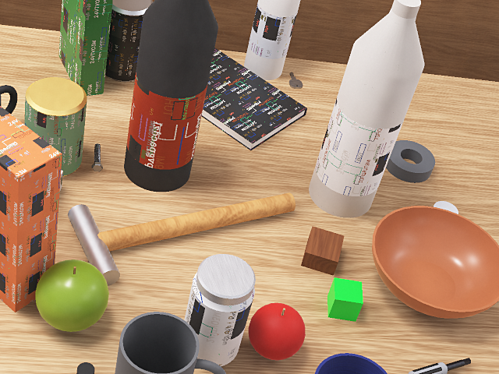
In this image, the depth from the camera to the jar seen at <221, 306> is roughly 37.8 inches.
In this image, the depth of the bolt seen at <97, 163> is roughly 47.9 inches.
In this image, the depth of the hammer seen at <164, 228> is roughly 44.9 inches.
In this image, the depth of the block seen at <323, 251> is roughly 45.6 inches.
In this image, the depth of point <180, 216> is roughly 45.6 inches.
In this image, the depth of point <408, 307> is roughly 45.3 inches.
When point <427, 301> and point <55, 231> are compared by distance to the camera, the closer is point <55, 231>.
